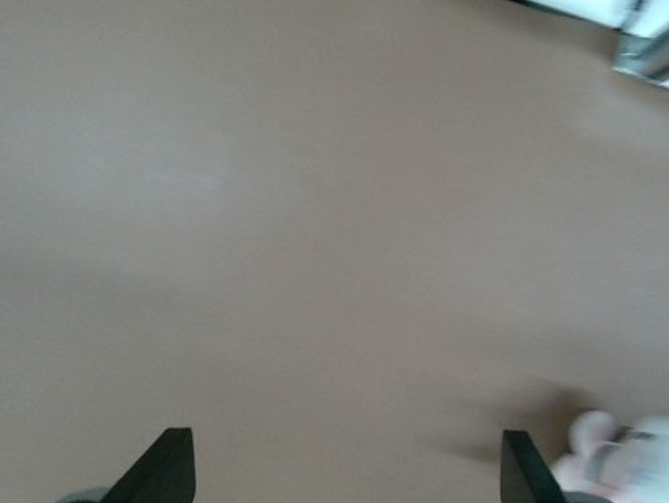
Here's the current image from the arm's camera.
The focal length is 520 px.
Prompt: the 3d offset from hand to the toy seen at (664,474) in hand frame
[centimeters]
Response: Right 24.5cm, down 13.4cm, forward 25.3cm

